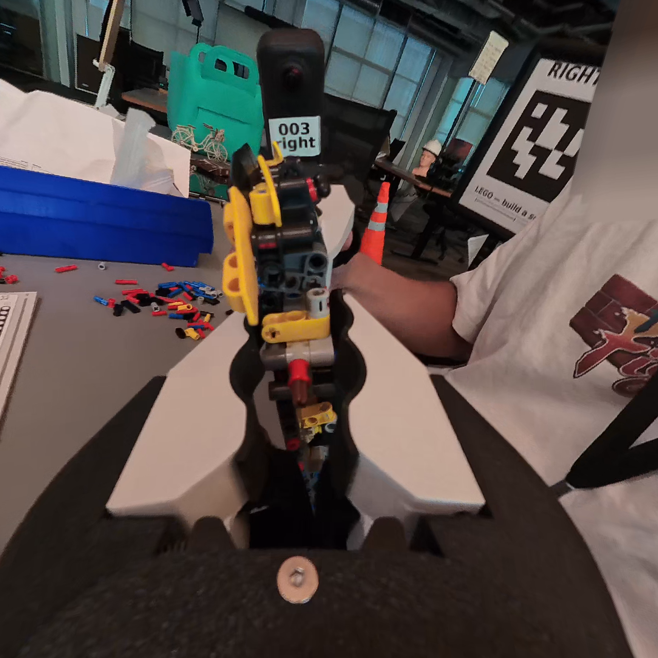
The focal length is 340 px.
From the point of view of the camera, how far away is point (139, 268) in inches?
17.75

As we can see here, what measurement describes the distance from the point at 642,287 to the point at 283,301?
28.1cm

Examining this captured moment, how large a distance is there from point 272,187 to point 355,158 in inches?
50.94

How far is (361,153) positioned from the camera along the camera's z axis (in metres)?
1.241

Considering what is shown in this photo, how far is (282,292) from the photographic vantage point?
116 millimetres

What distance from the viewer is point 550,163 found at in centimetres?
66.3

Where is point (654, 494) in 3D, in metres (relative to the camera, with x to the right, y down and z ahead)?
(0.196, 0.101, 0.220)

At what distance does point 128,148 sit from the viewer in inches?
14.38

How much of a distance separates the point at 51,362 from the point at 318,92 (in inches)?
12.00

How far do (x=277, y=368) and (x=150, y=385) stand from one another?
0.042m

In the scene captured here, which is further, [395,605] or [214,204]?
[214,204]

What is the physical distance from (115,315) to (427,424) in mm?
375

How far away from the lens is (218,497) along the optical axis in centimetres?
6.4

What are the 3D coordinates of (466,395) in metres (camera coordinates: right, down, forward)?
(0.141, 0.070, 0.369)

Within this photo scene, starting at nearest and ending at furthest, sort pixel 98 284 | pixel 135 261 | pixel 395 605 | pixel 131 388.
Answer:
pixel 395 605
pixel 131 388
pixel 98 284
pixel 135 261

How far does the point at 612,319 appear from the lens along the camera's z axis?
0.274 m

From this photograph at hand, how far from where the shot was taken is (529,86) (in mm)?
678

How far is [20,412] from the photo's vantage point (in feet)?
0.761

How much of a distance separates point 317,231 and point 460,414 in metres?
0.067

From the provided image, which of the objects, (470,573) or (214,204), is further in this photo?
(214,204)

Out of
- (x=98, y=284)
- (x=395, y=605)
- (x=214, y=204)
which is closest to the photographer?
(x=395, y=605)

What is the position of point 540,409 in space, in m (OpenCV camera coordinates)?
(0.176, 0.069, 0.301)
